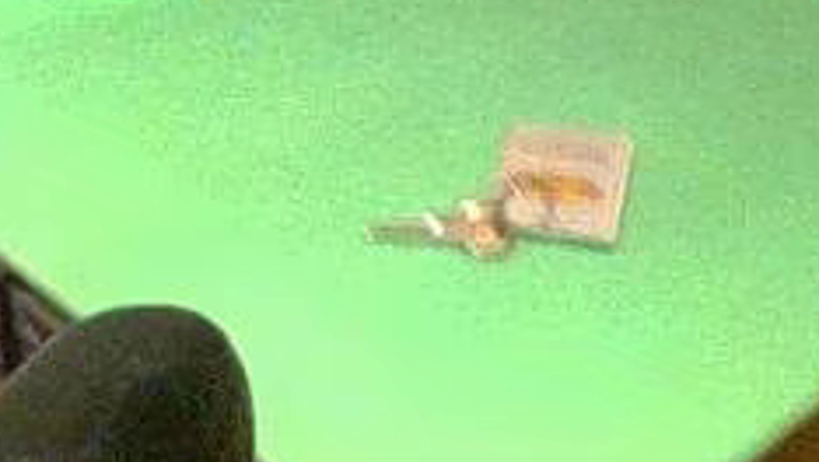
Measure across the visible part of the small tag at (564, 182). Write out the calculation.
Real size ≈ 4.6 cm
Edges: (502, 174), (623, 191)
Size in pixels = √((623 − 502)² + (191 − 174)²) = 122 px
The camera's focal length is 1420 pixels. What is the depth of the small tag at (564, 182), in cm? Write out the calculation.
Distance from the camera = focal length × real size / size in pixels = 1420 × 4.6 / 122 = 53.5 cm
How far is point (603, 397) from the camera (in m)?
0.43
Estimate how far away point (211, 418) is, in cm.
9.6
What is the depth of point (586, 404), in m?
0.42
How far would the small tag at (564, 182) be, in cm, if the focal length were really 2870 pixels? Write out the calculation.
Distance from the camera = focal length × real size / size in pixels = 2870 × 4.6 / 122 = 108.2 cm
